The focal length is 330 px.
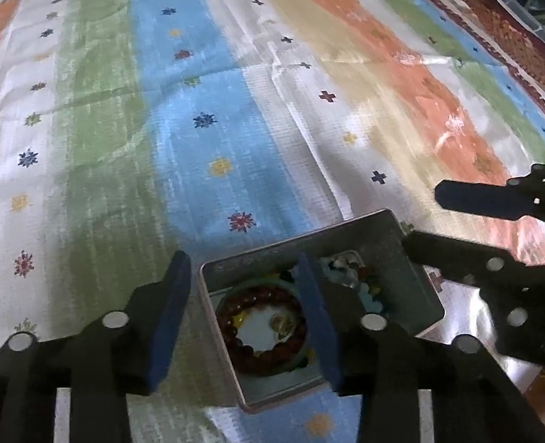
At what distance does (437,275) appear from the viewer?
0.267 metres

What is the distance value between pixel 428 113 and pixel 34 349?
1.483ft

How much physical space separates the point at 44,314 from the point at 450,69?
63.4cm

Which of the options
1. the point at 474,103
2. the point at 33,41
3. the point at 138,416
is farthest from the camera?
the point at 474,103

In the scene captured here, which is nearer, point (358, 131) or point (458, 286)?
point (458, 286)

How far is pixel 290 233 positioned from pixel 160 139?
15.3 cm

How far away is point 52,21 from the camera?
346 mm

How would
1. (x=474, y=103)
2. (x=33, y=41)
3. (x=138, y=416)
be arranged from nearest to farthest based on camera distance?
(x=138, y=416)
(x=33, y=41)
(x=474, y=103)

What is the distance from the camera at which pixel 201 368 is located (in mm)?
212

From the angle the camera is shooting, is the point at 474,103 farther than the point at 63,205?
Yes

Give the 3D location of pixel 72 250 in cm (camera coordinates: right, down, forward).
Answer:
(-15.8, 2.8, 22.6)

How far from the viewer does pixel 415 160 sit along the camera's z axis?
13.42 inches

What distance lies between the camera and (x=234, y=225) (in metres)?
0.271

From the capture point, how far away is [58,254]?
22.1cm

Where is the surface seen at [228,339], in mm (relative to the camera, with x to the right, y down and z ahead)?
(-29, 84, 221)

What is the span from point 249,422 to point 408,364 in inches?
6.81

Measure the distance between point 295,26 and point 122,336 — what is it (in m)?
0.468

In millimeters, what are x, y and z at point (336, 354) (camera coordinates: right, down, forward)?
(17, 35, 79)

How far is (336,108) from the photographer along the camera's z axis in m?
0.348

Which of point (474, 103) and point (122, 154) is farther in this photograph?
point (474, 103)

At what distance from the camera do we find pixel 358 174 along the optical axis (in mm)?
313

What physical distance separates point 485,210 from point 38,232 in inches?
12.66

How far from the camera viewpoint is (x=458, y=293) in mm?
264
